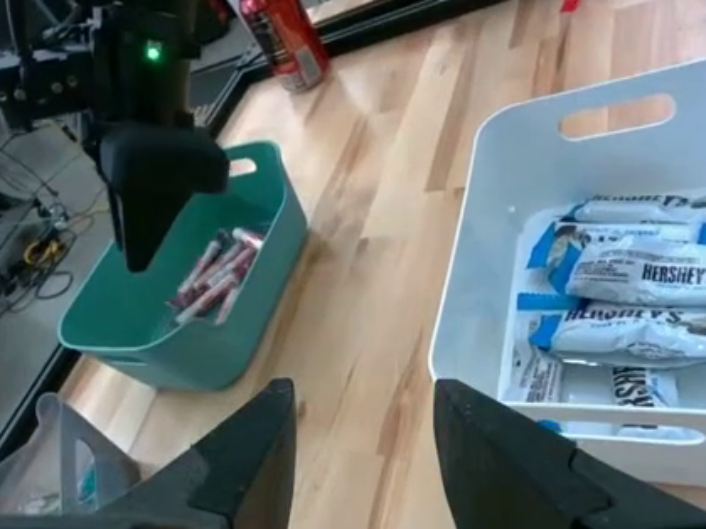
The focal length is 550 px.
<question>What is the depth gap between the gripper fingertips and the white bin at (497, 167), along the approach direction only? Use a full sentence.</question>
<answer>The white bin at (497, 167) lies ahead of the gripper tips, along the gripper axis, by 236 millimeters.</answer>
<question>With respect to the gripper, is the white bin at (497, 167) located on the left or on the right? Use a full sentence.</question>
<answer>Relative to my fingers, the white bin at (497, 167) is on my right.</answer>
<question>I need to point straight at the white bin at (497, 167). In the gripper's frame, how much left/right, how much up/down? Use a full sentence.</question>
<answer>The gripper should go 97 millimeters to the right and 23 millimeters up.</answer>
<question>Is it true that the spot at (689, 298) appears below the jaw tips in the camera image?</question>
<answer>No.</answer>
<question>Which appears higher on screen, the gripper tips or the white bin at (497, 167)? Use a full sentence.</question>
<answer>In the picture, the white bin at (497, 167) appears higher than the gripper tips.</answer>
